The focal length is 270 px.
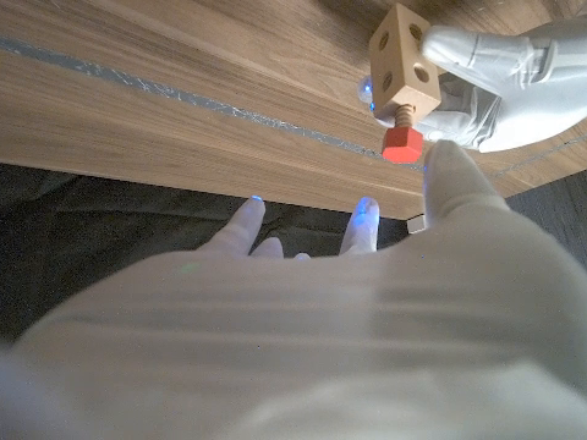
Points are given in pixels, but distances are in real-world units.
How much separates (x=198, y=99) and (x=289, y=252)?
396mm

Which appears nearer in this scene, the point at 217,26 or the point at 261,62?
the point at 217,26

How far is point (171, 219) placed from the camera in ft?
1.84

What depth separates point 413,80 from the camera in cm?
15.2

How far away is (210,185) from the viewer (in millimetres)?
573

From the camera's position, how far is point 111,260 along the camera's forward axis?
50.0 centimetres

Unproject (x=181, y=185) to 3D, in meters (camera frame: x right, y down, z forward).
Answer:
(-0.215, -0.062, 0.566)

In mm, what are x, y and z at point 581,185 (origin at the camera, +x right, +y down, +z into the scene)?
(1601, -180, 1340)

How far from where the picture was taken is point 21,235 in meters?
0.46

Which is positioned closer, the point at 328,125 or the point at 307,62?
the point at 307,62

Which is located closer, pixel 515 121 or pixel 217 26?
pixel 515 121

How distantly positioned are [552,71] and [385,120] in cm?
10.2

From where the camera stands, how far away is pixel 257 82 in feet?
1.09

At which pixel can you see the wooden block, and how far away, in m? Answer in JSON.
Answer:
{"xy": [402, 59], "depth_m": 0.153}

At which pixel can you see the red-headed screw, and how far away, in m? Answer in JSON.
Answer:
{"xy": [401, 142], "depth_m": 0.153}

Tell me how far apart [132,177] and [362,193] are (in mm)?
481

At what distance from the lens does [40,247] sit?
46.5cm

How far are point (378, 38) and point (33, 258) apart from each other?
0.55m

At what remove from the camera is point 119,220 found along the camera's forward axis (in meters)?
0.52
